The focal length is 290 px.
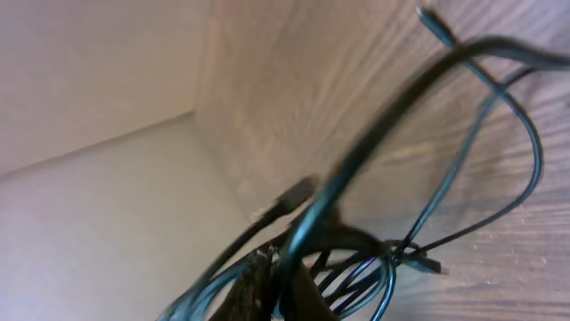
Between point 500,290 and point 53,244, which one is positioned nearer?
point 500,290

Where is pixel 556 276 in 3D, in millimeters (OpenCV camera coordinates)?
(223, 96, 235)

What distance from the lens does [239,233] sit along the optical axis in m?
0.957

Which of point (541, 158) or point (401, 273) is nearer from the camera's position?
point (541, 158)

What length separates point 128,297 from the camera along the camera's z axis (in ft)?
2.600

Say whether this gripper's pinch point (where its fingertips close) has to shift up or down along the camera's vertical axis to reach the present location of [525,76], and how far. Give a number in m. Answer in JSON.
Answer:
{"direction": "up", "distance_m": 0.091}

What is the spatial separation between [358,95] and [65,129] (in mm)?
700

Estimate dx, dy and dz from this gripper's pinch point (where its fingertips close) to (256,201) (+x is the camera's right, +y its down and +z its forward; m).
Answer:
(-0.074, 0.085, 0.712)

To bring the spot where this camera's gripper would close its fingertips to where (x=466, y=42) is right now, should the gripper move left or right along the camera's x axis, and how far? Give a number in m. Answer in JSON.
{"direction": "right", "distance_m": 0.138}

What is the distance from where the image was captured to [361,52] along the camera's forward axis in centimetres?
29.6

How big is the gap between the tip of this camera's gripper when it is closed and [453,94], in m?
0.221

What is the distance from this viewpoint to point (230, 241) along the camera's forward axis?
938mm

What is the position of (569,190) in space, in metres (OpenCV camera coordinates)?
(0.202, 0.022, 0.202)

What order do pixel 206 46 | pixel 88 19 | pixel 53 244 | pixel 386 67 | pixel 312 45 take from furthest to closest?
1. pixel 53 244
2. pixel 206 46
3. pixel 88 19
4. pixel 312 45
5. pixel 386 67

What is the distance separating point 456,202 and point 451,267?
92 mm

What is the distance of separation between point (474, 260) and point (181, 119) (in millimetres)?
867

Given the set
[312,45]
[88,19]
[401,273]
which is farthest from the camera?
[88,19]

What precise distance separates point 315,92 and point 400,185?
0.160m

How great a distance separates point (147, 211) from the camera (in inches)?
33.72

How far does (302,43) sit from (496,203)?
271 mm

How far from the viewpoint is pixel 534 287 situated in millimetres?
254

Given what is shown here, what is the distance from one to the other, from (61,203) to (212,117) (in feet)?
1.532

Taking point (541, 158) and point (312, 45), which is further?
point (312, 45)

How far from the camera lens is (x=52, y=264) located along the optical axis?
29.15 inches

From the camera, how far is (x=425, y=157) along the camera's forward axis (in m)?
0.288

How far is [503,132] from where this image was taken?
0.220m

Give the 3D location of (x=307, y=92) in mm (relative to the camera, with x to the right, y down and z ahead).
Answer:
(35, -91, 398)
